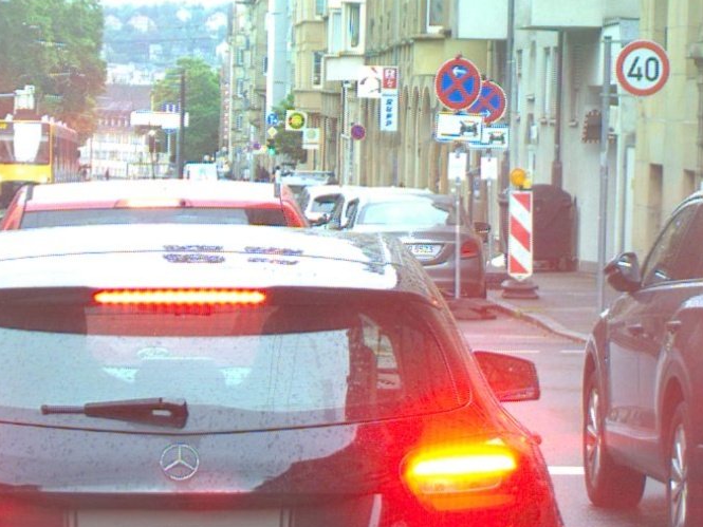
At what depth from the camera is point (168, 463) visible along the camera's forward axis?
7.57 m

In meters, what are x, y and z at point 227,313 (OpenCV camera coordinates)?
(-0.27, 0.11, 7.78)

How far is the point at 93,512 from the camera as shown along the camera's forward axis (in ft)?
24.8

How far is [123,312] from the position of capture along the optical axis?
768cm

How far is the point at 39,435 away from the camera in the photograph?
7586 millimetres

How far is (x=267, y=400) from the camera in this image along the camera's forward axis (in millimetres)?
7521

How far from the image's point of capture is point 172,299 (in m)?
7.68

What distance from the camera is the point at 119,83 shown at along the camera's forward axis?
7.61 metres

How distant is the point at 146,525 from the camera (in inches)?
298

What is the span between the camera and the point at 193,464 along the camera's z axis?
7.58 metres
